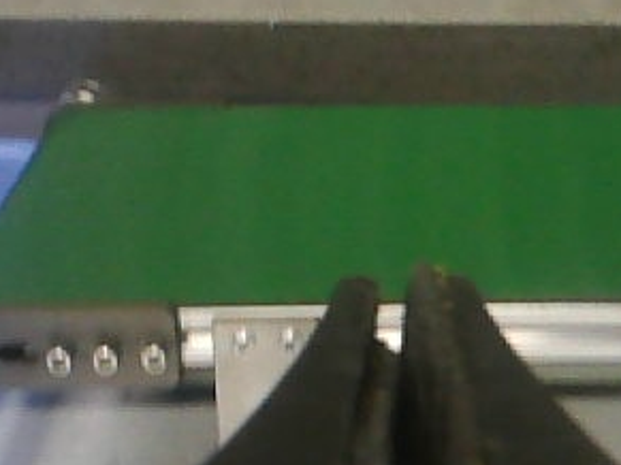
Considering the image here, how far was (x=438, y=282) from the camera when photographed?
0.12 meters

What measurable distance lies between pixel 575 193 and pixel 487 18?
0.14 meters

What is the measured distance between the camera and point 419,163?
420 millimetres

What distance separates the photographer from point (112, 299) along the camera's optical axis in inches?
13.54

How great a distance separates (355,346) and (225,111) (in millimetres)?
370

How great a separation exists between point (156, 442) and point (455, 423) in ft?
1.04

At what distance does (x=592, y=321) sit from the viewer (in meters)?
0.34

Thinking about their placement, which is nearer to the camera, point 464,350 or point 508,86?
point 464,350

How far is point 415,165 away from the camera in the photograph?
419 millimetres

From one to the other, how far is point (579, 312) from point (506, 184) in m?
0.08

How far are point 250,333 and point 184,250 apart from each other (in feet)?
0.15

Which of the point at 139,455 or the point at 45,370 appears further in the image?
the point at 139,455

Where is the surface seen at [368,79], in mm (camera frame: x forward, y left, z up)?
(512, -28, 75)

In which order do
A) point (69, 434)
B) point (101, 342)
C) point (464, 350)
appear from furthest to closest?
1. point (69, 434)
2. point (101, 342)
3. point (464, 350)

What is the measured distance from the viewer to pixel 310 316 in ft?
1.13

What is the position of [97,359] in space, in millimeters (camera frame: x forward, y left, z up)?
(338, 65, -38)

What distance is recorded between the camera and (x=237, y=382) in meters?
0.35

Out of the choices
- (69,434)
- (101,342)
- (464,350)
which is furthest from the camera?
(69,434)

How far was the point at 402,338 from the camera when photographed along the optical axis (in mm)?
122

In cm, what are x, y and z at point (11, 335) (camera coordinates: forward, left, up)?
(34.0, 9.1, -3.1)

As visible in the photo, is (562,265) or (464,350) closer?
(464,350)

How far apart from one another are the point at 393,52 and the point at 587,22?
0.314 ft

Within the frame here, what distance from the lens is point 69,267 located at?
1.190ft
